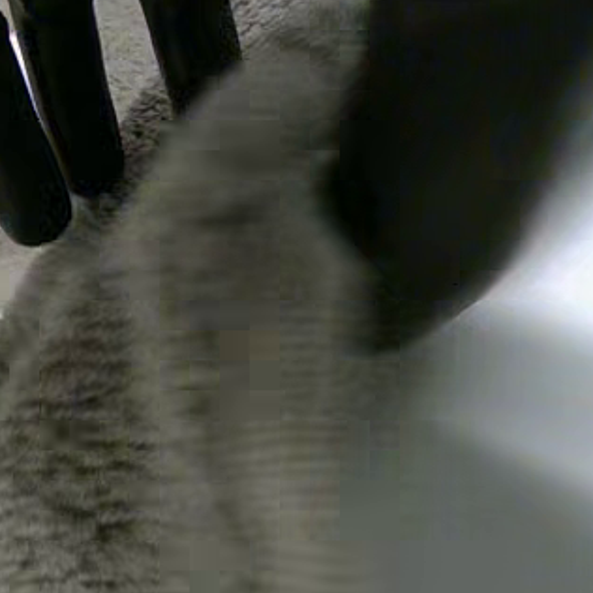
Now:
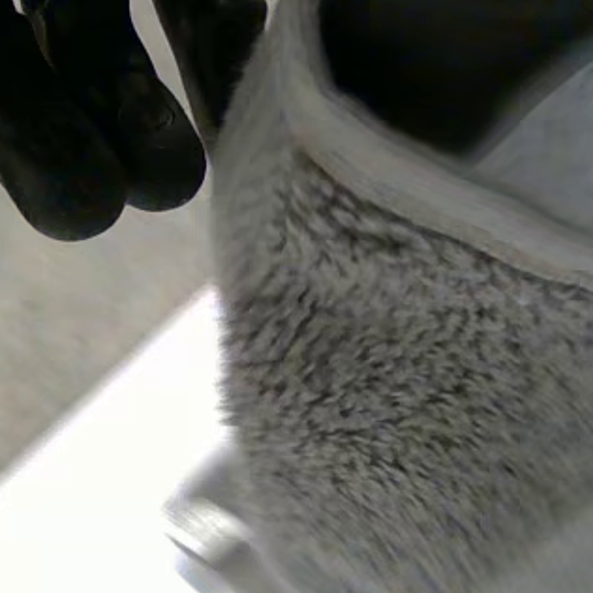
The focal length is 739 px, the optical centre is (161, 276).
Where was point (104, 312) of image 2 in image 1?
out of view
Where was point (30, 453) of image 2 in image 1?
out of view
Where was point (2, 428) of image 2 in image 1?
out of view
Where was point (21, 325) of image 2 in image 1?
out of view
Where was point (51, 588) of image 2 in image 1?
out of view
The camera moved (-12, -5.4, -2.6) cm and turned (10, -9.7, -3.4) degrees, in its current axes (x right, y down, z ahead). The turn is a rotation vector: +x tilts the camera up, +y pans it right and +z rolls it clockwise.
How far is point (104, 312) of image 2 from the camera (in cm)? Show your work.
Match in image 1: out of view, so can't triangulate
Depth ≈ 67.6 cm
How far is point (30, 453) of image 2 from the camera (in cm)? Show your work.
Match in image 1: out of view, so can't triangulate
Depth ≈ 65.0 cm
